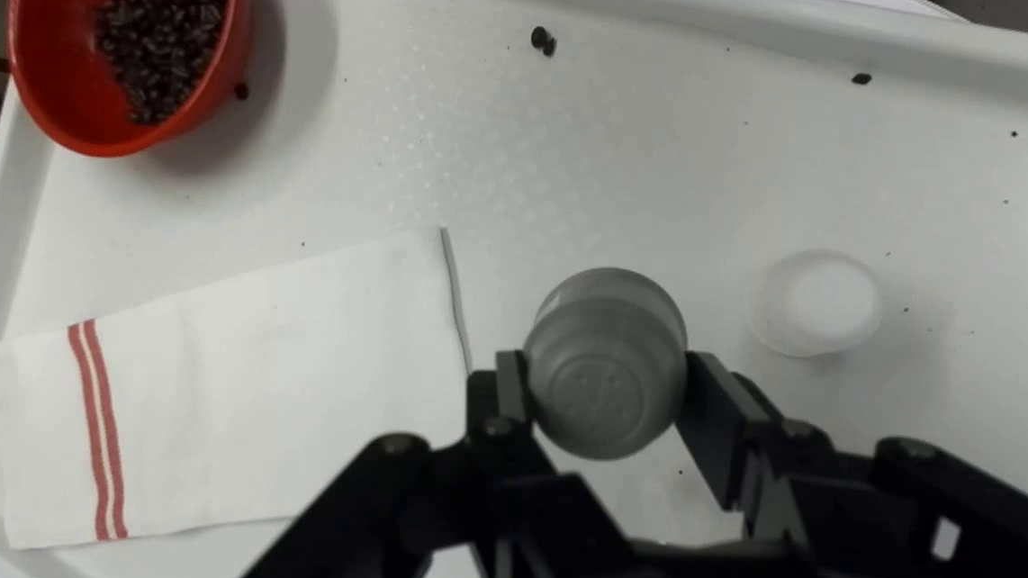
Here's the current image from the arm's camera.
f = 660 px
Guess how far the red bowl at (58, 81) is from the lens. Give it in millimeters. Somewhere near 401 millimeters.
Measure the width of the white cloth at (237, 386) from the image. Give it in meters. About 0.143 meters across.
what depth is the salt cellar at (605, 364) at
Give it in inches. Its depth is about 5.8 inches.
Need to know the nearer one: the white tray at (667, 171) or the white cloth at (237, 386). The white tray, it seems.
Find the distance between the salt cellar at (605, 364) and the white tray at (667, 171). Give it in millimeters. It's about 191 millimeters.
